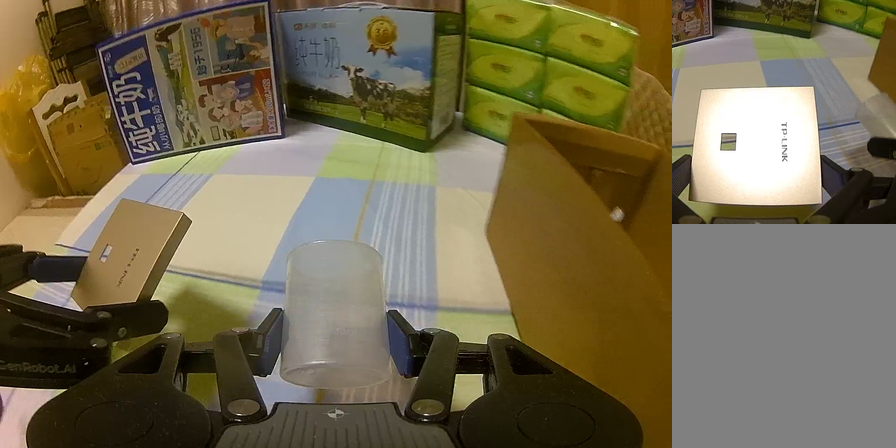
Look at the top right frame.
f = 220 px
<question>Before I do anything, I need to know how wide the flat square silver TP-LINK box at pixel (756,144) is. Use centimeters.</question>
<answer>8.3 centimeters</answer>
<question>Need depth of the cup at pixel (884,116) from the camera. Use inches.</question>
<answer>7.1 inches</answer>
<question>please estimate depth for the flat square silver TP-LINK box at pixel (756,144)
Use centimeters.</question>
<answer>14.0 centimeters</answer>
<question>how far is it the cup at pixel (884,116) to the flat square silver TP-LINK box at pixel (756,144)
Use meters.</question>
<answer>0.127 meters</answer>
